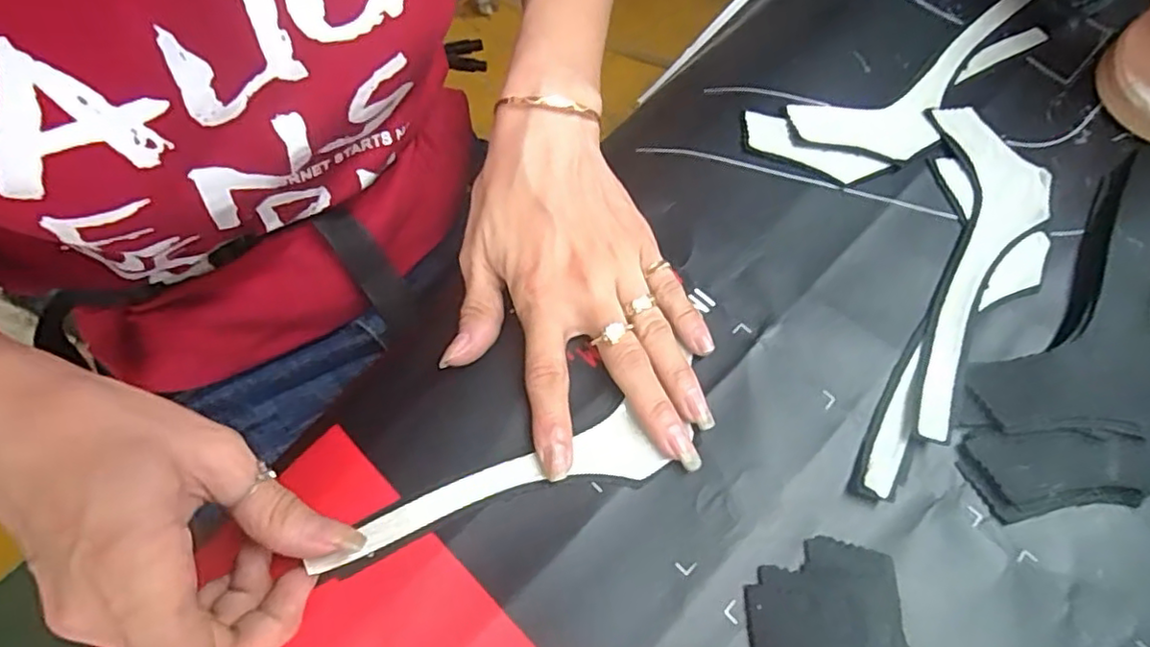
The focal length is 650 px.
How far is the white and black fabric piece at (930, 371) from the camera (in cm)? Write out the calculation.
Edges: (972, 108), (888, 499)
Real size ≈ 18.3 cm
Size in the image = √((972 − 888)² + (499 − 108)²) = 400 px
Depth = focal length × real size / size in the image = 650 × 18.3 / 400 = 29.7 cm
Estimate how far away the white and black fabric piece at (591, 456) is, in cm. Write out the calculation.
Edges: (306, 573), (636, 424)
Real size ≈ 15.0 cm
Size in the image = √((636 − 306)² + (573 − 424)²) = 362 px
Depth = focal length × real size / size in the image = 650 × 15.0 / 362 = 26.9 cm
